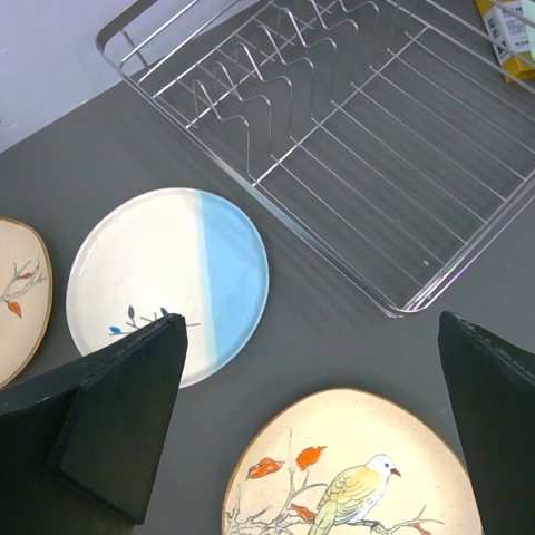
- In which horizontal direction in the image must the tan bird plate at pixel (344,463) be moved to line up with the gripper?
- Left
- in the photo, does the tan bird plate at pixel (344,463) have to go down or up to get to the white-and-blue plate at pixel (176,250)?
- Up
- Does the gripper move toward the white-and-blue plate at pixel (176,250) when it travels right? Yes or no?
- No
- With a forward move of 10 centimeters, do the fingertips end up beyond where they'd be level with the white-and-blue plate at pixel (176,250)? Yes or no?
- No
